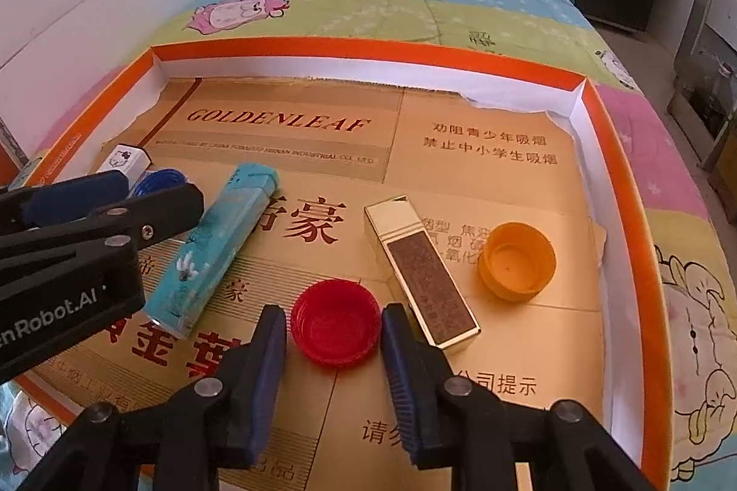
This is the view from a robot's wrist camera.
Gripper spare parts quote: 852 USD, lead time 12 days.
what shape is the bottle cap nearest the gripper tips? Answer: Round, like a shallow cup
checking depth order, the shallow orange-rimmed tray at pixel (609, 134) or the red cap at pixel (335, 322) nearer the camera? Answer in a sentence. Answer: Of the two, the shallow orange-rimmed tray at pixel (609, 134) and the red cap at pixel (335, 322), the one nearest the camera is the red cap.
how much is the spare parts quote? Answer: 852 USD
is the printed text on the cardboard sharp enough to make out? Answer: Yes, the larger printing is readable, though the smallest lines are soft.
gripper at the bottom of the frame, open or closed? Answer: Open
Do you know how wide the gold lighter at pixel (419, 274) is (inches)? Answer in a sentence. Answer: Side to side, the width of the gold lighter at pixel (419, 274) is about 0.7 in.
